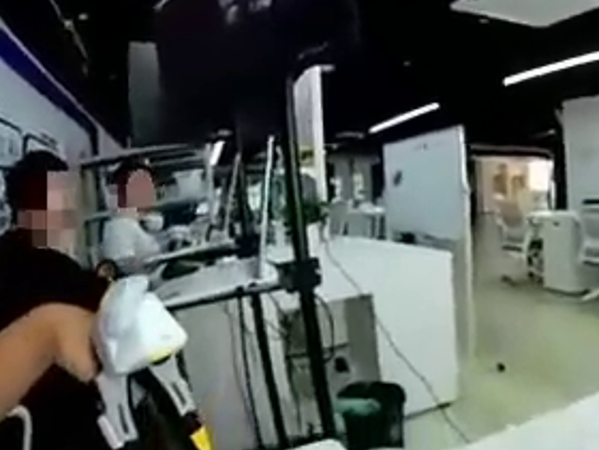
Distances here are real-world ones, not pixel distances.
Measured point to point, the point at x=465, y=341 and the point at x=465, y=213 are 0.69 m apart.
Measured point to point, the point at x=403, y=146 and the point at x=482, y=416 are 1.70 m apart.
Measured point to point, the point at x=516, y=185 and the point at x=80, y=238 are 4.55 m apart.
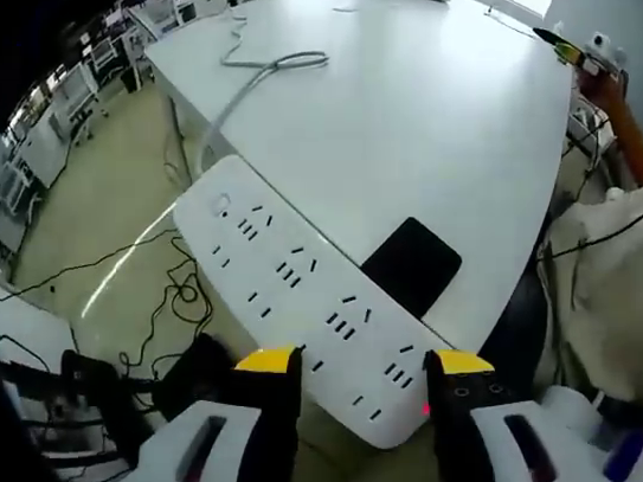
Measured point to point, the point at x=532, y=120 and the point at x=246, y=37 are 0.53 m apart.
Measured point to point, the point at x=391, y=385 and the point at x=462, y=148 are 0.21 m apart.
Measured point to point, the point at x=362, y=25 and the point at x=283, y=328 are 0.55 m apart.
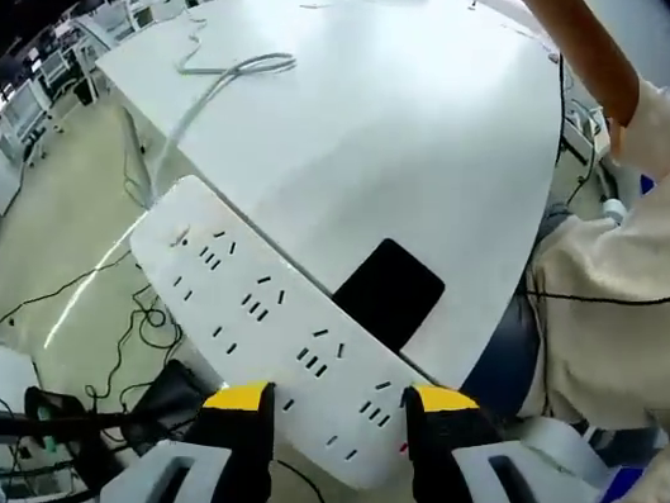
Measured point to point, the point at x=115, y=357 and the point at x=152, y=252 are 1.08 m apart.
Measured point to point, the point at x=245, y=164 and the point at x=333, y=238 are 0.09 m apart.
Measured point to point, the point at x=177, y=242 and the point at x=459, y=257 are 0.19 m apart.
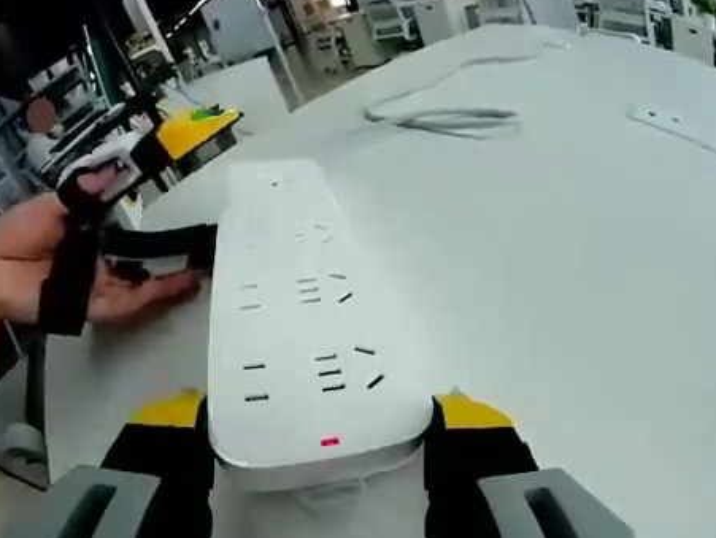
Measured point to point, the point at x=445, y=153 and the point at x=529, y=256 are 0.13 m apart.
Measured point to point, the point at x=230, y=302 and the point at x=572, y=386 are 0.15 m apart.
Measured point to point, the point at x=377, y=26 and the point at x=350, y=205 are 3.92 m apart.
